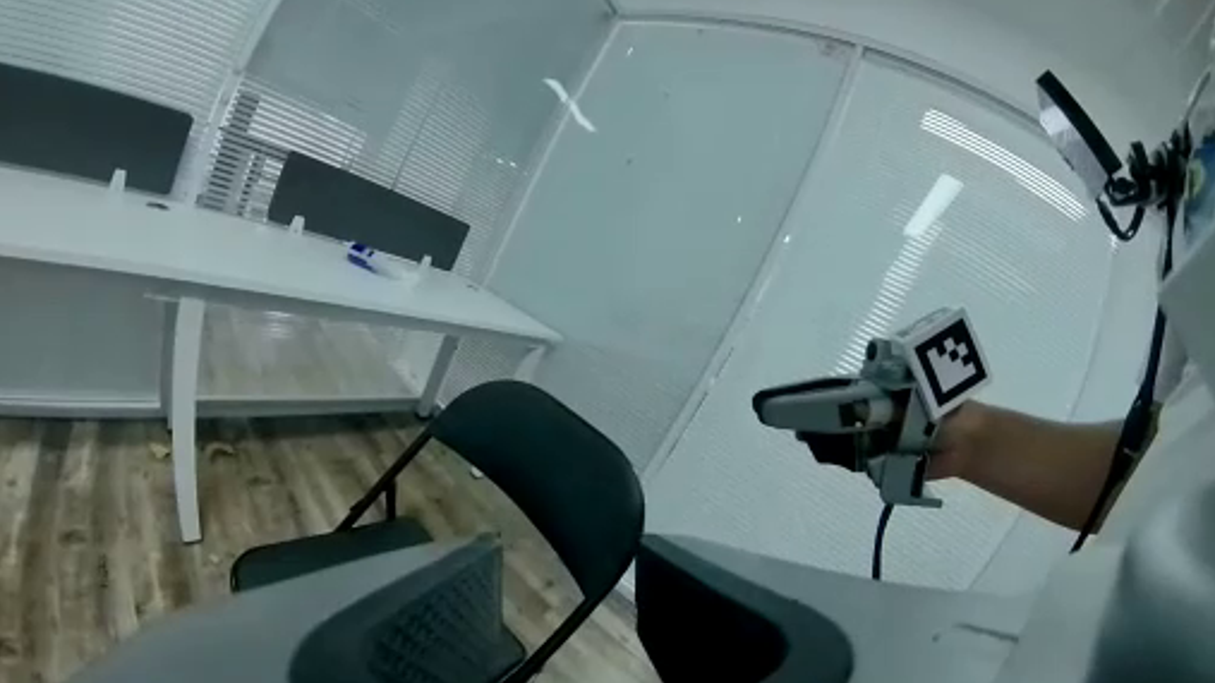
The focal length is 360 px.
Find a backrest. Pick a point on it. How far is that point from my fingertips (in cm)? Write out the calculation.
Where the fingertips would meet: pixel (587, 528), depth ~ 11.0 cm
Backrest: pixel (554, 466), depth ~ 58.0 cm
Forward = object depth - fingertip depth = 58.0 - 11.0 = 47.0 cm
Right of the fingertips ~ -2.1 cm
Down from the fingertips ~ 11.7 cm
Total distance = sqrt(forward**2 + right**2 + down**2) = sqrt(47.0**2 + (-2.1)**2 + 11.7**2) = 48.5 cm
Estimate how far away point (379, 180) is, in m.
1.141
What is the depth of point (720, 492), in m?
1.128
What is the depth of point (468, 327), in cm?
104.4
